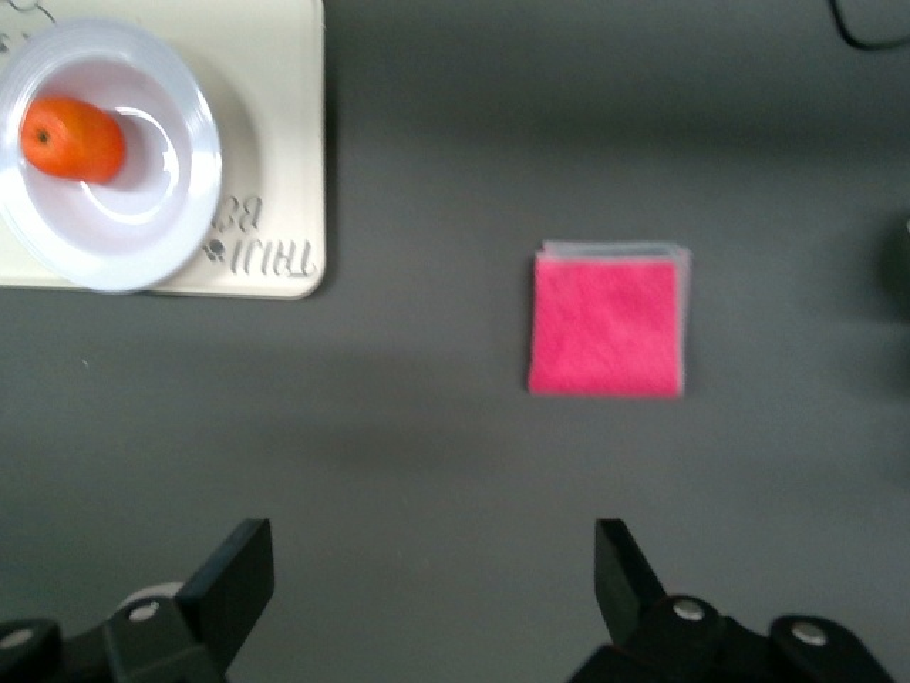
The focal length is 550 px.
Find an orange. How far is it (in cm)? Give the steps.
Position in the image: (71, 138)
Edges: (64, 178), (83, 101)
Size in pixels = sqrt((83 - 64)**2 + (178 - 101)**2) = 79 px
Physical size ~ 6.5 cm
Depth = focal length * physical size / size in pixels = 550 * 6.5 / 79 = 45.3 cm
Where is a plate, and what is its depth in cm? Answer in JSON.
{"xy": [164, 229], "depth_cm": 49.6}
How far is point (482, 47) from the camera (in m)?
0.434
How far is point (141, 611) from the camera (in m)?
0.105
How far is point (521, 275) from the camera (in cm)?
45.7
